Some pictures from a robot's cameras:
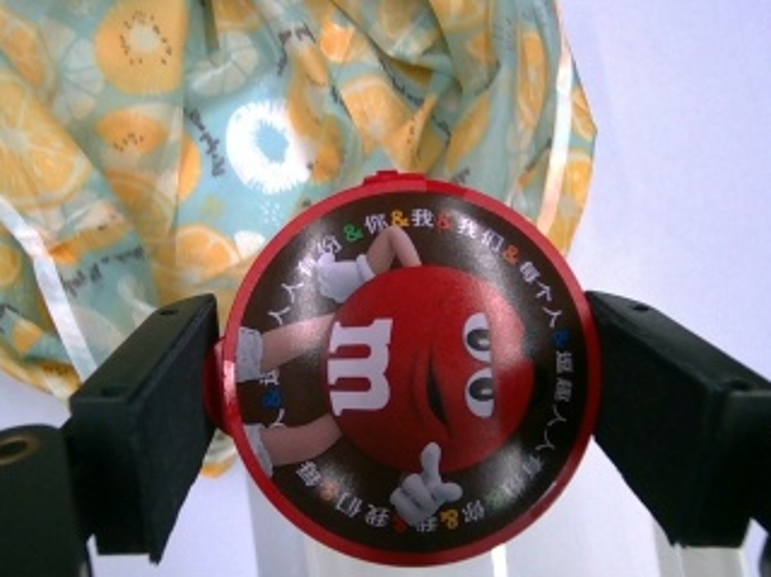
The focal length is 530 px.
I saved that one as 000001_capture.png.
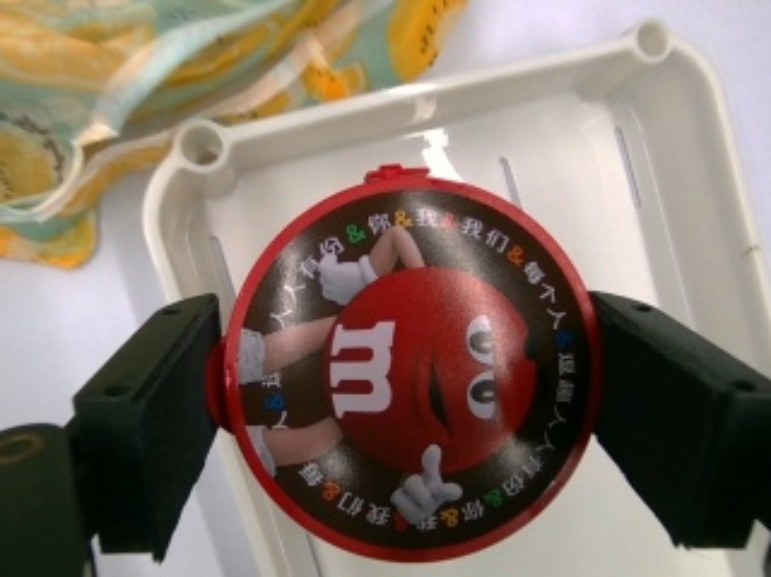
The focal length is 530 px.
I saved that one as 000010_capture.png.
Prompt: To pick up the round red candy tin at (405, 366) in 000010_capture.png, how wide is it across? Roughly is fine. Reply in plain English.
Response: Just about 6 centimetres.

